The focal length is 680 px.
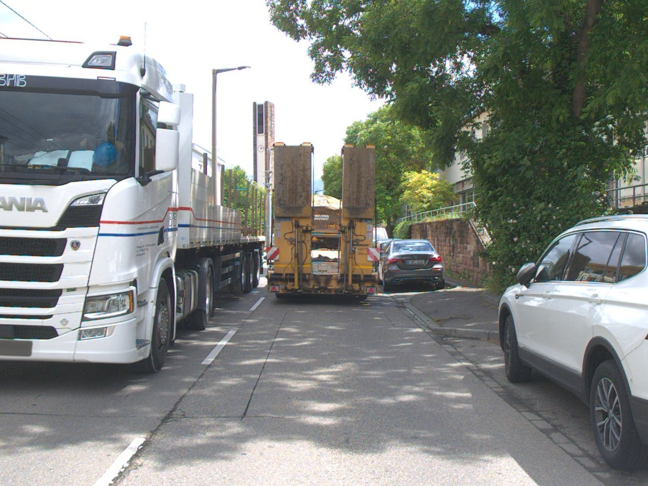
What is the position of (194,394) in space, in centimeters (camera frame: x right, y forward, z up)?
(-128, 682, -143)

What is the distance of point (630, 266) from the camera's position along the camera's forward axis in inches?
189

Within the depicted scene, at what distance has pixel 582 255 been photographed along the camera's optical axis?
5.74 m

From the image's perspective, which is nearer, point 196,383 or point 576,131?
point 196,383

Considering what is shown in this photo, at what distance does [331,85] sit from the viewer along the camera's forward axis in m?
18.9

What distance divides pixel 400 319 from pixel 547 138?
4.30 meters

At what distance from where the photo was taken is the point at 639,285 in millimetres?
4478

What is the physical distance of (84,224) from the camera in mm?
6763

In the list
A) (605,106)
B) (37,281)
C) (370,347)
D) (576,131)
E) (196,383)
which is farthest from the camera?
(576,131)

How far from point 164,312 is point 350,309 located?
7587 mm

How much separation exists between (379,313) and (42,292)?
8434 mm

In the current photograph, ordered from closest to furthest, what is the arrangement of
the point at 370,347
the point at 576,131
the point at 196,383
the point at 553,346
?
the point at 553,346 → the point at 196,383 → the point at 370,347 → the point at 576,131

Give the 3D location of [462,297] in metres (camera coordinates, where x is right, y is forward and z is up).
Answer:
(3.22, 15.80, -1.21)

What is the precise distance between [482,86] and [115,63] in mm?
8851

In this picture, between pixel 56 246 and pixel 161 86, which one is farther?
pixel 161 86

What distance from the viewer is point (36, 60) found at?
6.95 metres

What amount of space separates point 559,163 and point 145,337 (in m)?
8.39

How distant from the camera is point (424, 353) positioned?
9.27 m

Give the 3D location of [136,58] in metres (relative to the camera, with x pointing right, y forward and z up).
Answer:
(-1.95, 7.17, 1.84)

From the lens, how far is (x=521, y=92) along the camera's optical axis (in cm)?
1299

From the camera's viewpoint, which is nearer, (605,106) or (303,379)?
(303,379)

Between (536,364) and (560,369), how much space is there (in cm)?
85

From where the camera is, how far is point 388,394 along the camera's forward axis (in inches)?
270
